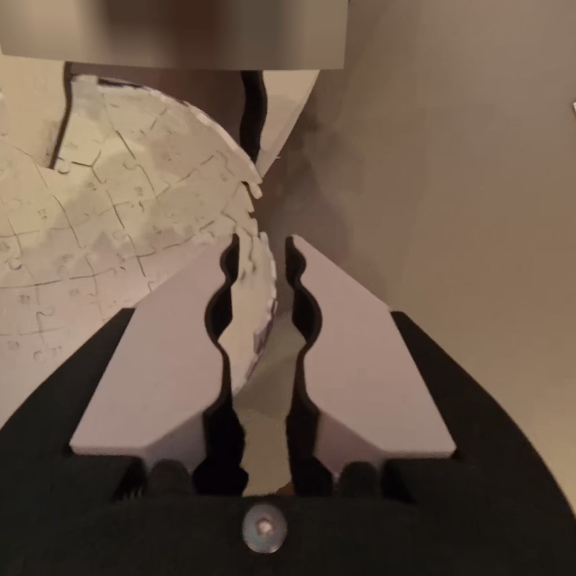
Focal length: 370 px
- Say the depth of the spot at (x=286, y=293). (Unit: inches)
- 7.5 inches.
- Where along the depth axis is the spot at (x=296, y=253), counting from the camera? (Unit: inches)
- 4.8 inches.
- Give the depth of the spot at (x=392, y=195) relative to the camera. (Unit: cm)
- 16.7 centimetres.
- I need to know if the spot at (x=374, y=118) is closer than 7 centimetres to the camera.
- No.
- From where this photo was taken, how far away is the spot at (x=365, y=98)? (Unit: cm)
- 16.4 centimetres.
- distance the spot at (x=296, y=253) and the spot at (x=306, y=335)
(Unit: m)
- 0.028 metres.
